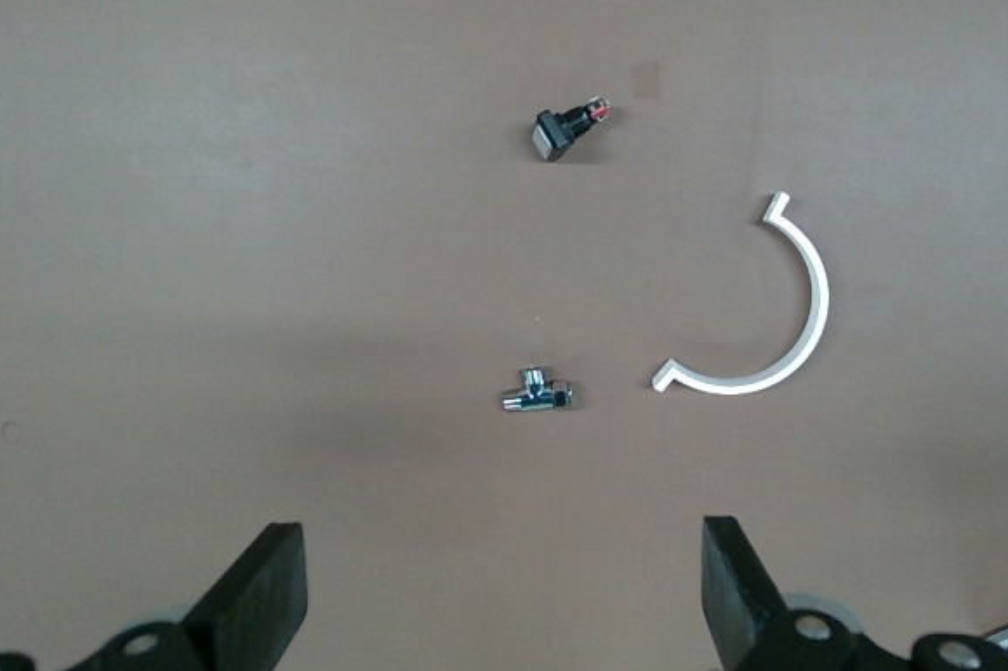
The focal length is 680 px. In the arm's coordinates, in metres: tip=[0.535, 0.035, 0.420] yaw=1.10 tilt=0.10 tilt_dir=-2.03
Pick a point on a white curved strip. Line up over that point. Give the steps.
White curved strip: at (784, 367)
Going straight down, the gripper lands at: (586, 307)
Error right in the picture ≈ 0.165 m
Error up in the picture ≈ -0.048 m
Picture right, in the arm's axes = (cos(yaw), sin(yaw)) = (cos(1.10), sin(1.10)) = (0.454, 0.891)
Picture up, in the arm's axes = (-sin(yaw), cos(yaw)) = (-0.891, 0.454)
Move = error right × picture right + error up × picture up = 0.165 × (0.454, 0.891) + (-0.048) × (-0.891, 0.454) = (0.118, 0.125) m
Target = tip + move = (0.535, 0.035) + (0.118, 0.125) = (0.653, 0.160) m
Length of the move = √(0.118² + 0.125²) = 0.172 m
Lined up to begin with (within 0.02 m)? 0.172 ≥ 0.02, so no
